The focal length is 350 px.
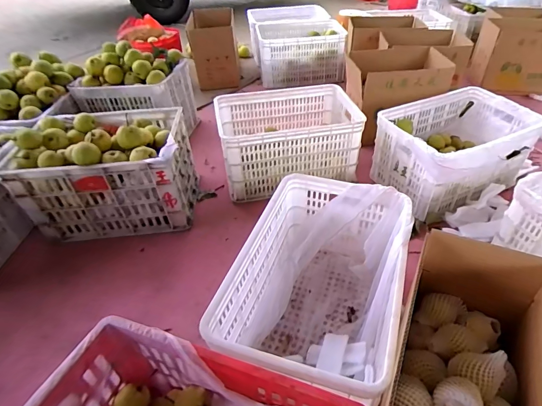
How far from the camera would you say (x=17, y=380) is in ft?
2.838

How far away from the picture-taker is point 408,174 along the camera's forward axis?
1.178 m

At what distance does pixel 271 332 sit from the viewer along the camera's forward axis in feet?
3.020

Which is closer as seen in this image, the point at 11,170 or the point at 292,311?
the point at 292,311

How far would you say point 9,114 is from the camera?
1355mm

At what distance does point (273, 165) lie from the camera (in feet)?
4.210

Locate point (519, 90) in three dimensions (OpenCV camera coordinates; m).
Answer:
(1.406, -0.639, 1.835)

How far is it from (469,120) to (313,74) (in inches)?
39.70

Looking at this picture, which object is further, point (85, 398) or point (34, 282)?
point (34, 282)

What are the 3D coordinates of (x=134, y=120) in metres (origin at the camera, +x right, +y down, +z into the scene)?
(-0.468, -0.287, 1.244)

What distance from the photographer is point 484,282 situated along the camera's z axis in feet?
2.382

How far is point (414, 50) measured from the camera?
61.85 inches

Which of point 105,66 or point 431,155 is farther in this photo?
point 105,66

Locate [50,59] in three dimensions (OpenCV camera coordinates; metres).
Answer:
(-0.895, -0.590, 1.500)

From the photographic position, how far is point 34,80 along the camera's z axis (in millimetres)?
1400

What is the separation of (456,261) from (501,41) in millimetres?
1696

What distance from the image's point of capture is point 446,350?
0.671 meters

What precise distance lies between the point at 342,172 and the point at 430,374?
82.9cm

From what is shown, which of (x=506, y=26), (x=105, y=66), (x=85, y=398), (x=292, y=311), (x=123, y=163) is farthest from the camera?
(x=506, y=26)

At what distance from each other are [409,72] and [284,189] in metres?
0.845

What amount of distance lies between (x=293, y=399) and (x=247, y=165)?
0.828m

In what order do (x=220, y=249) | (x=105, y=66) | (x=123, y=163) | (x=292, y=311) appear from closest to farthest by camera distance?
(x=292, y=311) < (x=123, y=163) < (x=220, y=249) < (x=105, y=66)

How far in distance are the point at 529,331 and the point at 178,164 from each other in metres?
1.056
